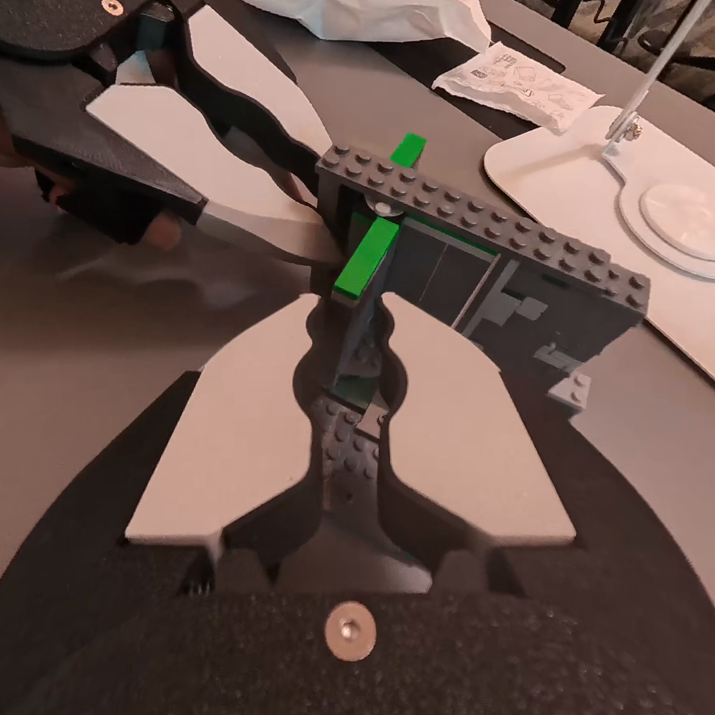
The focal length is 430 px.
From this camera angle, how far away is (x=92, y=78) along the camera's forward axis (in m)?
0.124

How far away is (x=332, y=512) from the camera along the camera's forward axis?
0.163 m

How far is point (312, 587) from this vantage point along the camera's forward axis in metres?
0.152

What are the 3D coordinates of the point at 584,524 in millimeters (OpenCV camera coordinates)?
(34, 25, 67)

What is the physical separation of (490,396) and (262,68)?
14.3 centimetres

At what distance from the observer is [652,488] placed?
18.8 cm

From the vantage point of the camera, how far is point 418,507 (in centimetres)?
7.0

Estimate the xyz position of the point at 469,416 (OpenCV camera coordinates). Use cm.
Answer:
(2.2, 1.1, 8.5)

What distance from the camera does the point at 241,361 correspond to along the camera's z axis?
0.321ft

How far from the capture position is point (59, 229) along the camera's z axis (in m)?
0.203

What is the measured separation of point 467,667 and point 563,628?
0.012 metres

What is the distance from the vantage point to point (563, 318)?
0.473 feet

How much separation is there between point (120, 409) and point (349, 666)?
0.152 metres

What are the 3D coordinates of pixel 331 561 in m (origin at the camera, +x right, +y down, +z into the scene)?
(-0.009, 0.071, 0.156)

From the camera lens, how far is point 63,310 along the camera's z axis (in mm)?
185
